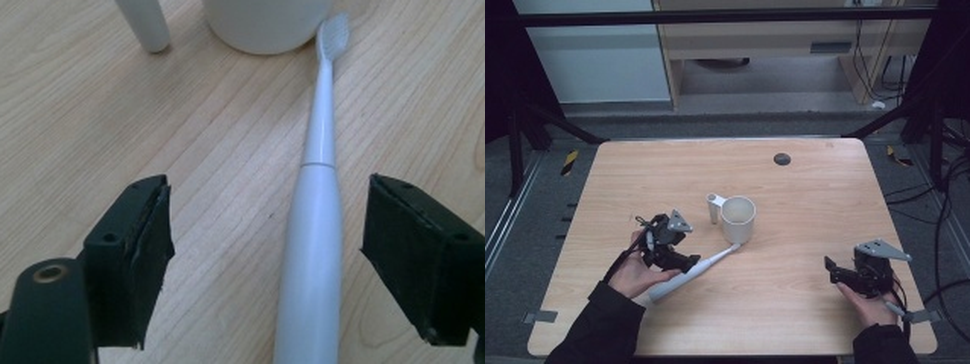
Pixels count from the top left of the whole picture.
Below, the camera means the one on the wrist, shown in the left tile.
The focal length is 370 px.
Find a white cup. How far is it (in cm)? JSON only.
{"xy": [267, 10], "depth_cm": 16.5}
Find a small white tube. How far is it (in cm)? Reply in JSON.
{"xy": [141, 17], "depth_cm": 17.7}
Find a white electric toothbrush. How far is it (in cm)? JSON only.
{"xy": [312, 232], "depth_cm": 15.2}
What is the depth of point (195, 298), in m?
0.17
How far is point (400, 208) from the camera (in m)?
0.08
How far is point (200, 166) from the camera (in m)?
0.19
